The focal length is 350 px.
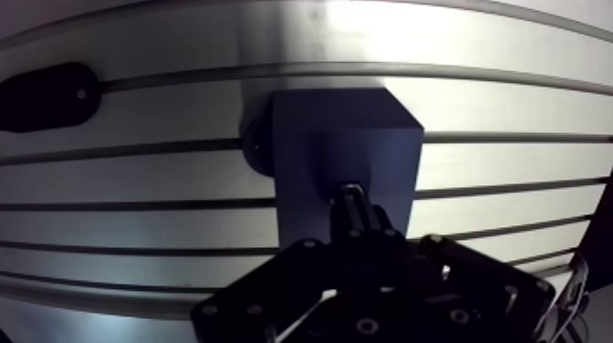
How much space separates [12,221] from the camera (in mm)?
269

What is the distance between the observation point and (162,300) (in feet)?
1.058

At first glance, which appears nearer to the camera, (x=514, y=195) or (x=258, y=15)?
(x=258, y=15)

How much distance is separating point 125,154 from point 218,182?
75 mm

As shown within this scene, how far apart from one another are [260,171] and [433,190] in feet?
0.460

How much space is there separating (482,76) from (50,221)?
1.268ft

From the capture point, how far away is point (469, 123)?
23.5cm

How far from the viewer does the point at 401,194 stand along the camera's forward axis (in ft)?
0.589

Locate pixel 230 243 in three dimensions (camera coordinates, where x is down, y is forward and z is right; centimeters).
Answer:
(5.6, 28.4, -5.2)

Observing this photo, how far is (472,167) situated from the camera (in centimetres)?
25.5

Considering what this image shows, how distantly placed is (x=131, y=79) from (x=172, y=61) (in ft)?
0.121

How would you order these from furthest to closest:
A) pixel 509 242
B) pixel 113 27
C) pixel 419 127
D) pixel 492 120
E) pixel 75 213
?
pixel 509 242, pixel 75 213, pixel 492 120, pixel 113 27, pixel 419 127

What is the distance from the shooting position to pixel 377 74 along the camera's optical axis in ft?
0.722

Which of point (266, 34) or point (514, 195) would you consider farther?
point (514, 195)

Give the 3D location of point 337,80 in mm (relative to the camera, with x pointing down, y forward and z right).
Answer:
(-61, 218, 29)

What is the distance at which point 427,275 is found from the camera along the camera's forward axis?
10.1cm

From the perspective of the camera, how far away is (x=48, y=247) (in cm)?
29.0

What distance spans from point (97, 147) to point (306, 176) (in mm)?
174

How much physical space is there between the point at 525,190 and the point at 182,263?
0.321m

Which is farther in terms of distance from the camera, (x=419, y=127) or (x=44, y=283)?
(x=44, y=283)

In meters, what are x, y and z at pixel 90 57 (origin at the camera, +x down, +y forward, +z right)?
(-0.080, 0.201, -0.138)

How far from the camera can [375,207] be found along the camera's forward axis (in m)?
0.169

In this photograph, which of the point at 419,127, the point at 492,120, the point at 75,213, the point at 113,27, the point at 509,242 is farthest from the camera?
the point at 509,242
